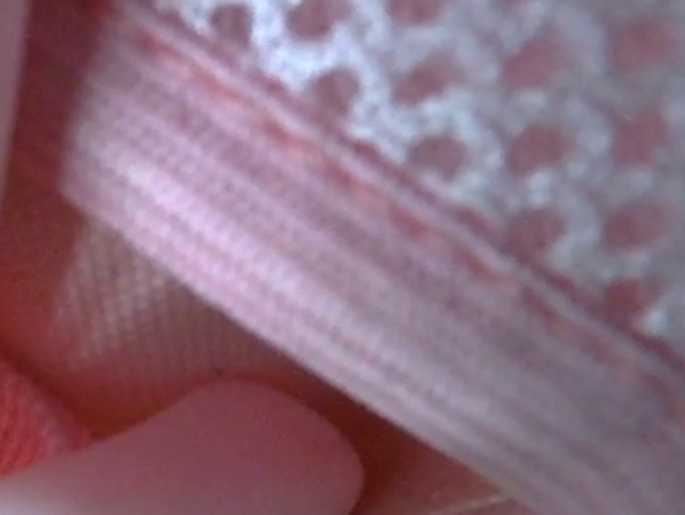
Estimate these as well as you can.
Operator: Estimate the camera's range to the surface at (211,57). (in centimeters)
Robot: approximately 5.3cm
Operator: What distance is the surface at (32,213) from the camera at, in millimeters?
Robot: approximately 58mm
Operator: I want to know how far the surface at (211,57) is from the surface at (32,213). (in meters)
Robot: approximately 0.019m
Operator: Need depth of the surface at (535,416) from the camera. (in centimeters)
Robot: approximately 5.4cm
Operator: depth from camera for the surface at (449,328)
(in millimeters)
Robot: approximately 53mm
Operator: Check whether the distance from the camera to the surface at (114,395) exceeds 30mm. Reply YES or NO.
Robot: YES
